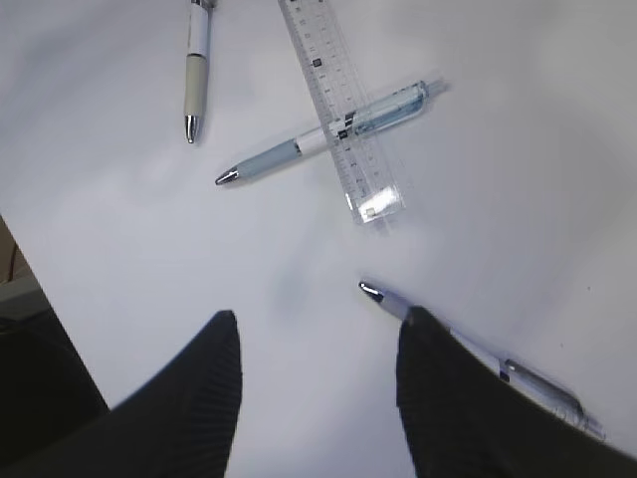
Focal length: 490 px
<question>Please report the left/right offset of the ruler @ (343, 111) from the gripper.</question>
<answer>0.021 metres to the right.</answer>
<question>How far should I advance the hand so its fingertips are level with the ruler @ (343, 111)?</question>
<answer>~0.196 metres.</answer>
<question>For the tool to point directly at the ruler @ (343, 111), does it move up or down in the camera picture?</question>
<answer>Up.</answer>
